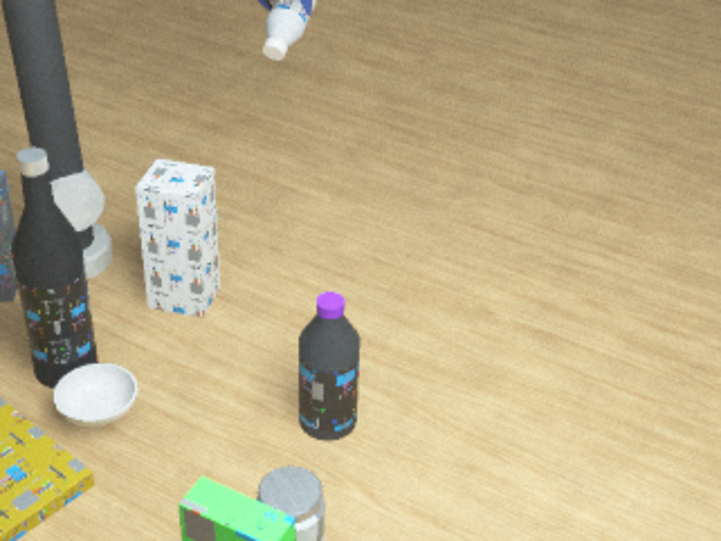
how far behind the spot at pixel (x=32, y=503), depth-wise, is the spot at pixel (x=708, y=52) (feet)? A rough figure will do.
3 feet
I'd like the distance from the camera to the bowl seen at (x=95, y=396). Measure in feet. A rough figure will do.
4 feet
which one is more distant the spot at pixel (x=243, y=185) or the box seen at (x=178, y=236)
the spot at pixel (x=243, y=185)
